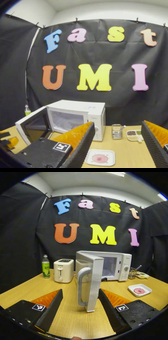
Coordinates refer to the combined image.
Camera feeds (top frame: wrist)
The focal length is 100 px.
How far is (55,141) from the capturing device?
7.9 centimetres

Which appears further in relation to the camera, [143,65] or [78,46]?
[78,46]

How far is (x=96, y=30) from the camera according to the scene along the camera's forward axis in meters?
1.003

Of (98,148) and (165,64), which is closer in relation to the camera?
(98,148)

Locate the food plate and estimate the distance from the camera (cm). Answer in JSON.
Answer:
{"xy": [100, 157], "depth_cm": 37.4}

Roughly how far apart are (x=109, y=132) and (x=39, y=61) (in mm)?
1215

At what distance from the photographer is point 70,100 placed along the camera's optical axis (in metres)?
1.033

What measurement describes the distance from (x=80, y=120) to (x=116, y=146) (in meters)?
0.330

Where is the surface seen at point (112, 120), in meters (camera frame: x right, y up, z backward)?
(0.272, -0.427, -0.882)

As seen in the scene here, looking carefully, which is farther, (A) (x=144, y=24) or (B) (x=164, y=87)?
(A) (x=144, y=24)

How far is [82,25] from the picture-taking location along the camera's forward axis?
1.056m

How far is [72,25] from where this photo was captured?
108.5cm

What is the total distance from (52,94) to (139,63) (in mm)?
1040

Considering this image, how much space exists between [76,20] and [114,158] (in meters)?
1.650

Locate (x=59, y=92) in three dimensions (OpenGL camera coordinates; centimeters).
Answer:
(-28.2, -10.0, -107.3)

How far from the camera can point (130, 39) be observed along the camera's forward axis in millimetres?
890

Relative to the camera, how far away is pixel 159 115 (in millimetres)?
729

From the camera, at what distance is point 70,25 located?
1.090m
